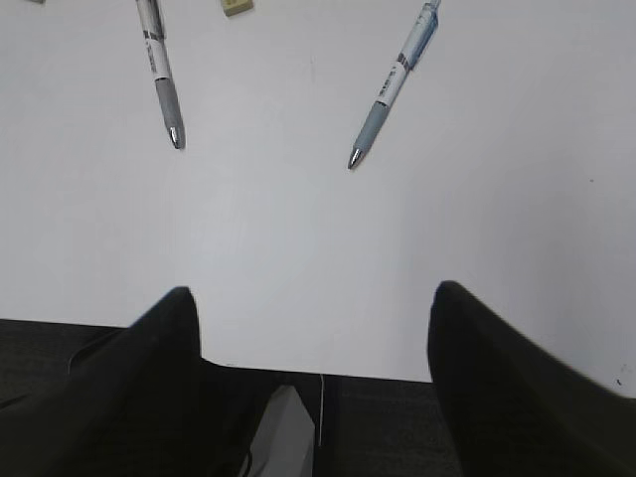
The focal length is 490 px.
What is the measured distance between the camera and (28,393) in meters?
1.036

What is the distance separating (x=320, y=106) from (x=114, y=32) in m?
0.172

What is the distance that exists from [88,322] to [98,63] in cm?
20.4

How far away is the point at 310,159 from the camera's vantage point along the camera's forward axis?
375 mm

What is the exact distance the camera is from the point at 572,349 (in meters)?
0.362

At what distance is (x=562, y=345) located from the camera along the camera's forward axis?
0.362 m

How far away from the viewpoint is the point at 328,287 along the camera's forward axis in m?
0.373

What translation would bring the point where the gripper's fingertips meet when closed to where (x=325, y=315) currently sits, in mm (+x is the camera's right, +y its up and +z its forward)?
(6, -48, 252)

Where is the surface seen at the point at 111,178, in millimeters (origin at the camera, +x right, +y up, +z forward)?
(-163, 33, 385)

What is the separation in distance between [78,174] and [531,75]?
0.355m

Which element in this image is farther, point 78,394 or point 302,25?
point 302,25

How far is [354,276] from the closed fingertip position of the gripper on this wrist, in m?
0.253

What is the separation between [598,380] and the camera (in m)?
0.361

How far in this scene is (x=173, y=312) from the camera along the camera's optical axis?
102mm

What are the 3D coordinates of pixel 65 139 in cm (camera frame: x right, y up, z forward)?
(-20.1, 6.3, 38.7)

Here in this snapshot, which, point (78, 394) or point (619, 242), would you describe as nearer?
point (78, 394)

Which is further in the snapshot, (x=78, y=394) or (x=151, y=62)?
(x=151, y=62)

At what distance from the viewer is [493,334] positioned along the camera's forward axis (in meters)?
0.092

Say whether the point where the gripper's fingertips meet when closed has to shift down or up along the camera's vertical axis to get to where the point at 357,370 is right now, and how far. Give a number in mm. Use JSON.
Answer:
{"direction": "down", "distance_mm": 89}

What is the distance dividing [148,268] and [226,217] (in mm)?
73

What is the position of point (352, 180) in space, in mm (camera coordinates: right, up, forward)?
(25, 30, 373)

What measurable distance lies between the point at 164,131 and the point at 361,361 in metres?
0.234

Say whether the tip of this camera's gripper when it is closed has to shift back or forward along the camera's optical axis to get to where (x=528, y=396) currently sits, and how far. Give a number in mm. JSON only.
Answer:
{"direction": "back", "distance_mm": 48}

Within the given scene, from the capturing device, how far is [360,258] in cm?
37.2

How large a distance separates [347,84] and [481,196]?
13.2cm
